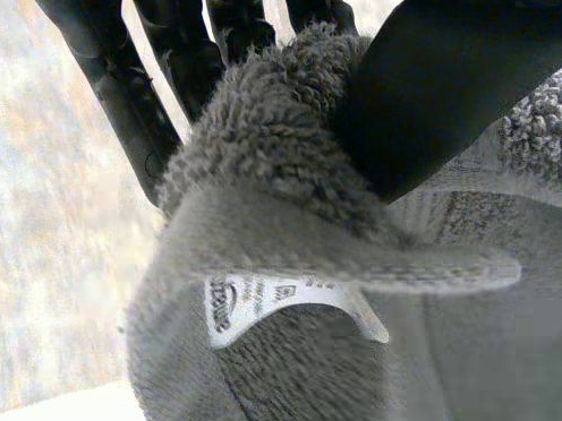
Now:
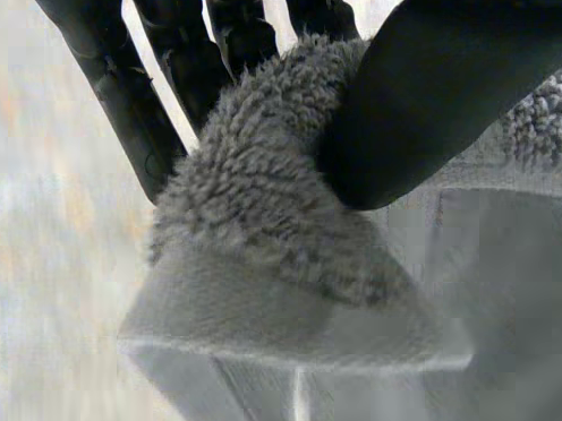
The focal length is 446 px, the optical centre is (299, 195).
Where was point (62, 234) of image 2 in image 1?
[65, 110]
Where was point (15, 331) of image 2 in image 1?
[24, 179]
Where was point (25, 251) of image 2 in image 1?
[34, 119]
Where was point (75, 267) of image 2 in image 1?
[74, 138]
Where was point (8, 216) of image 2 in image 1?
[22, 89]
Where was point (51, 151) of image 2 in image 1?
[59, 40]
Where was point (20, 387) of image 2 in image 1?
[27, 220]
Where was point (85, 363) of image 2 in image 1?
[77, 211]
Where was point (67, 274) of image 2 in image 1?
[67, 142]
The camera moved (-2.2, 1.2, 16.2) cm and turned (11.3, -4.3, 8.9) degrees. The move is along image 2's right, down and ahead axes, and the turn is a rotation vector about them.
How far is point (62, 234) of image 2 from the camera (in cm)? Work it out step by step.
In image 1: (65, 110)
Lens distortion: small
Corrected for the turn = (65, 110) rotated by (-11.3, 4.3, -8.9) degrees = (105, 233)
Disparity in x = 105 - 62 = 43 px
Pixels from centre = 105 - 299 = -194 px
Depth = (focal length × move right - pixels from centre × move ahead) / disparity = (446 × (-2.2) - (-194) × 16.2) / 43 = (-981.2 - (-3142.8)) / 43 = 2161.6 / 43 = 50.3 cm
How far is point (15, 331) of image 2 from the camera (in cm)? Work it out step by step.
In image 1: (24, 179)
Lens distortion: small
Corrected for the turn = (24, 179) rotated by (-11.3, 4.3, -8.9) degrees = (71, 306)
Disparity in x = 71 - 15 = 56 px
Pixels from centre = 71 - 299 = -228 px
Depth = (focal length × move right - pixels from centre × move ahead) / disparity = (446 × (-2.2) - (-228) × 16.2) / 56 = (-981.2 - (-3693.6)) / 56 = 2712.4 / 56 = 48.4 cm
